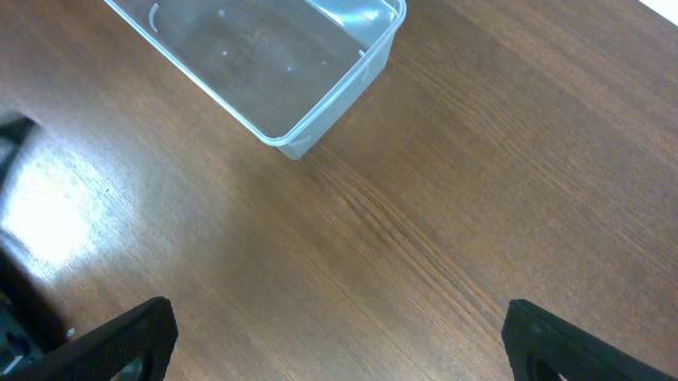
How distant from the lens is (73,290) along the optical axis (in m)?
0.39

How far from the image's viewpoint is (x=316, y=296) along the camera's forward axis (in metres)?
0.37

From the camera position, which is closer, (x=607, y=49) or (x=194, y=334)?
(x=194, y=334)

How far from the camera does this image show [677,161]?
1.230ft

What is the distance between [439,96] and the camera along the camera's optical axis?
15.87 inches

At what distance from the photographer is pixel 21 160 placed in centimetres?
41.9

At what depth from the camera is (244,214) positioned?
0.39 meters

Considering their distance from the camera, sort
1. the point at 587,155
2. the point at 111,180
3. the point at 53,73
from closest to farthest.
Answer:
the point at 587,155 < the point at 111,180 < the point at 53,73

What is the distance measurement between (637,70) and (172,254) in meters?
0.58

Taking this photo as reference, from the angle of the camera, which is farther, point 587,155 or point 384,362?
point 587,155

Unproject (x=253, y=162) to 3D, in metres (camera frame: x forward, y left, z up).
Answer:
(0.400, 0.096, 0.031)

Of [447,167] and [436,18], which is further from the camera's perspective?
[436,18]

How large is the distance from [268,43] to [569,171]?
1.256 feet

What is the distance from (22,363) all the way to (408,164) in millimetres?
456

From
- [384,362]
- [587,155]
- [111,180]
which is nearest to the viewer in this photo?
[384,362]

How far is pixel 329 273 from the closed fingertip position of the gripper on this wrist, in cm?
28.4

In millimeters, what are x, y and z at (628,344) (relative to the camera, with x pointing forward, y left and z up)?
(344, -296, -157)

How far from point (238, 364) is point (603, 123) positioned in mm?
484

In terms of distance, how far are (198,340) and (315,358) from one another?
128 millimetres

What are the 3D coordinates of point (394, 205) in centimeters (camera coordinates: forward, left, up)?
(38.3, -6.5, -1.8)

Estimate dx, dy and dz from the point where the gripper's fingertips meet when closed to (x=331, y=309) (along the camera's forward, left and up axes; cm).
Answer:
(27.2, 0.5, -9.4)

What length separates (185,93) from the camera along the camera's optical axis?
1.381 ft

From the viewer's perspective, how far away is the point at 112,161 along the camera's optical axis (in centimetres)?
41.1

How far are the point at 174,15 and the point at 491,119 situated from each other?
1.368ft

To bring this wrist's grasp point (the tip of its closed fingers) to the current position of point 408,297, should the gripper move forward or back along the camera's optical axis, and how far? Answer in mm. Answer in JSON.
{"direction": "forward", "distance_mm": 269}

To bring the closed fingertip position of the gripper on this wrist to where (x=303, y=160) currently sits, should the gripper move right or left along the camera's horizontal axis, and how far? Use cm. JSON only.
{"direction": "left", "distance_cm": 3.7}

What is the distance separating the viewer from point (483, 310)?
1.173 feet
